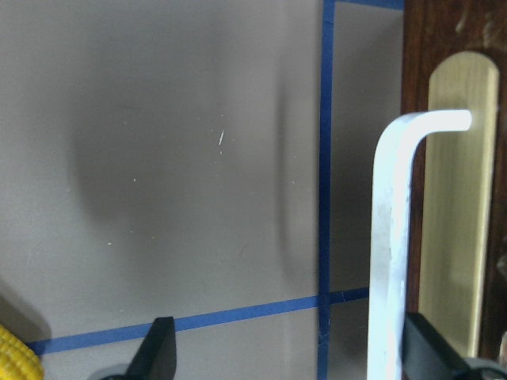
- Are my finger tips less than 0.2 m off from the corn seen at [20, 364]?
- yes
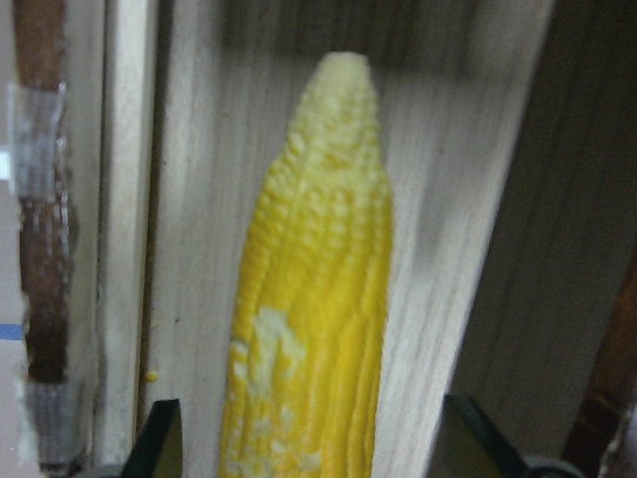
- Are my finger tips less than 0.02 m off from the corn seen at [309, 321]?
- no
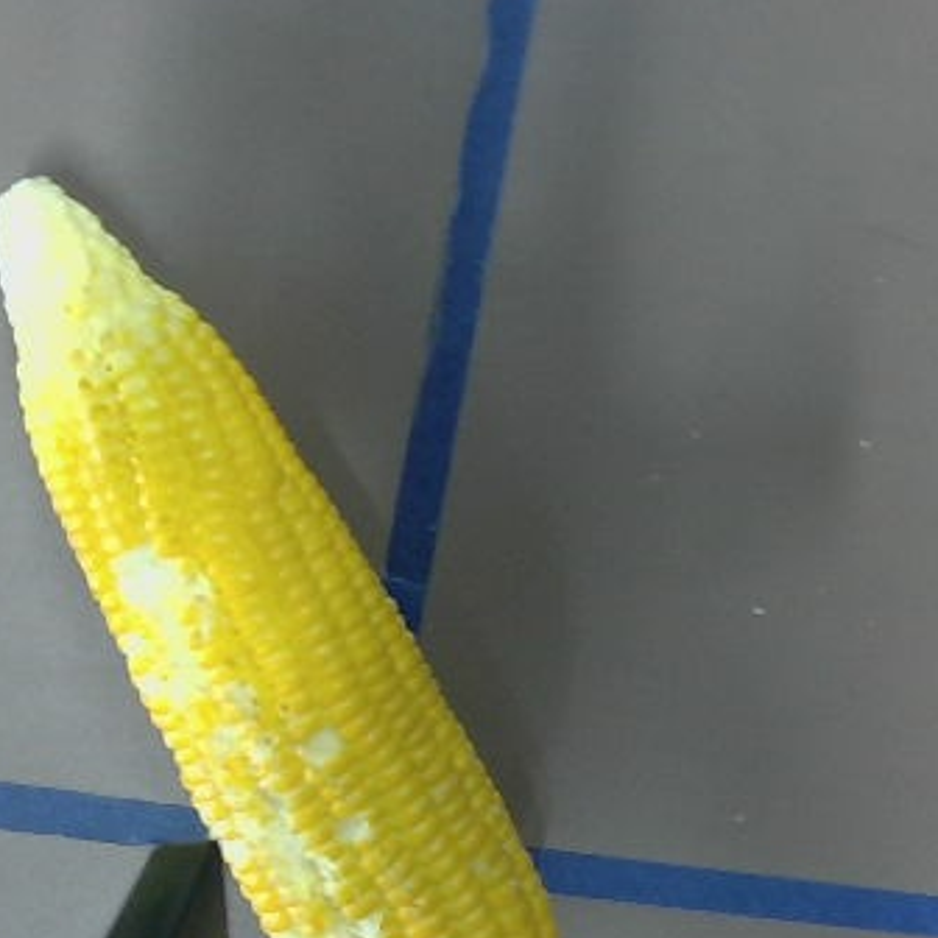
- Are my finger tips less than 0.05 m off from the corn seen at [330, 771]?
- no
